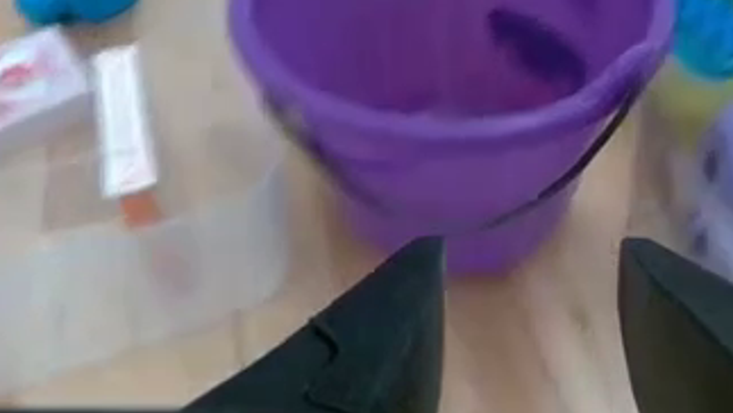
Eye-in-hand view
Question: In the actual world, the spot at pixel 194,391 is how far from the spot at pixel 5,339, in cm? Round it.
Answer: 8cm

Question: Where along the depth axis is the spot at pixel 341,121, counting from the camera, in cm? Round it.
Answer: 23cm

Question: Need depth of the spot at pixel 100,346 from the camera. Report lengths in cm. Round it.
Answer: 33cm

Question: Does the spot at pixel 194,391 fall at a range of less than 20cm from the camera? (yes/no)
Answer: no

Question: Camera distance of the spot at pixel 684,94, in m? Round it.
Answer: 0.33m

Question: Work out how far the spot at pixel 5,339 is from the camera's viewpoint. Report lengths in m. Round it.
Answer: 0.34m

